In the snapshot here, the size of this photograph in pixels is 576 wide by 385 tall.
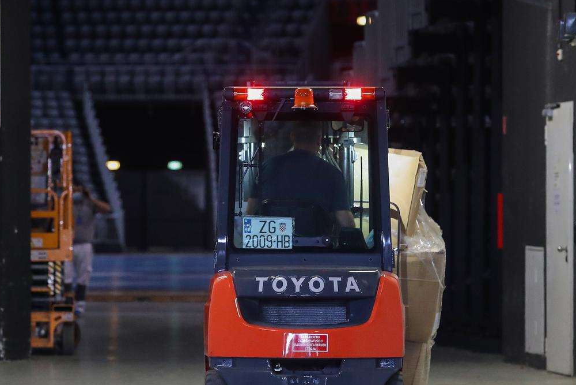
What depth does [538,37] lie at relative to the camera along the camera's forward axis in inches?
880

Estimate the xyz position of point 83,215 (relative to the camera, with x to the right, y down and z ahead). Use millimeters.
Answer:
(-2402, 263, 30416)

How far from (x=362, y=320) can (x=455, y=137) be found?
49.8ft

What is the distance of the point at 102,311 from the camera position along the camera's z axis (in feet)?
113

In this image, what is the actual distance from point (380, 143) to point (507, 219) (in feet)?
32.9

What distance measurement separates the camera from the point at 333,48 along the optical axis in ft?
154

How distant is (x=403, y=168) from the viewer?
15.4 metres

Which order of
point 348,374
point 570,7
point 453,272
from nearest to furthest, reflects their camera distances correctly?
point 348,374, point 570,7, point 453,272

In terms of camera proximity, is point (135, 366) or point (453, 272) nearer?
point (135, 366)

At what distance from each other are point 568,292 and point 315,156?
294 inches

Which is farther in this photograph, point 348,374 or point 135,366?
point 135,366

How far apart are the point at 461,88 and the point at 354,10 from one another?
61.6 feet

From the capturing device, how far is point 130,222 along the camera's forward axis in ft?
219

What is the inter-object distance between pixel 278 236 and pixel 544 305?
838 centimetres

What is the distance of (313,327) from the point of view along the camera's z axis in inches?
527

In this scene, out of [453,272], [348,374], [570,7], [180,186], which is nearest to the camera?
[348,374]

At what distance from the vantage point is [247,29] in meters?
71.0

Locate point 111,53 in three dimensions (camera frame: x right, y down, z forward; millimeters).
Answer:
(-4867, -3827, 71516)

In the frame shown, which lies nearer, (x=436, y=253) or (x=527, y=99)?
(x=436, y=253)

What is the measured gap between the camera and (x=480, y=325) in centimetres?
2740

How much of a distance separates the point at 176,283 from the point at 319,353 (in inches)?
1195

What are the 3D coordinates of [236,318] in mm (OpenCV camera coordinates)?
(-266, 652, 13394)

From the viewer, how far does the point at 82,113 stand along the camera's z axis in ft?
217
